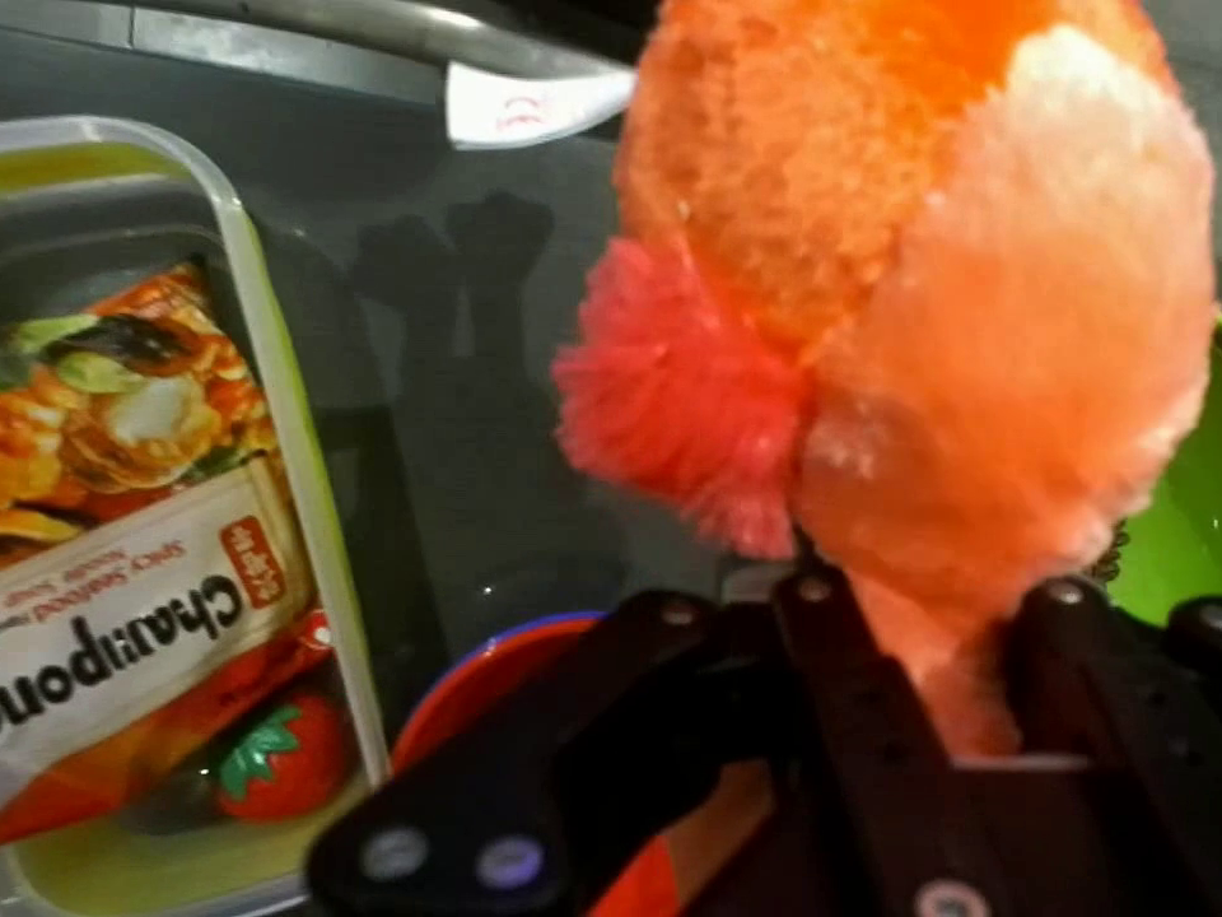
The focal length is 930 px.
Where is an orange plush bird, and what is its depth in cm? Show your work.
Location: (887, 361)
Endpoints: (607, 252), (1196, 419)
Span in the image = sqrt((1196 - 607)^2 + (419 - 252)^2) = 612 px
Actual span ≈ 7.9 cm
Distance = focal length * actual span / span in the image = 930 * 7.9 / 612 = 12.0 cm
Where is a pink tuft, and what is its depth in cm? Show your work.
Location: (684, 392)
Endpoints: (650, 493), (740, 319)
Span in the image = sqrt((740 - 650)^2 + (493 - 319)^2) = 196 px
Actual span ≈ 2.6 cm
Distance = focal length * actual span / span in the image = 930 * 2.6 / 196 = 12.3 cm
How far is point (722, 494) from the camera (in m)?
0.125
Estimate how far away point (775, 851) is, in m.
0.083
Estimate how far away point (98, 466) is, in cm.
26.2
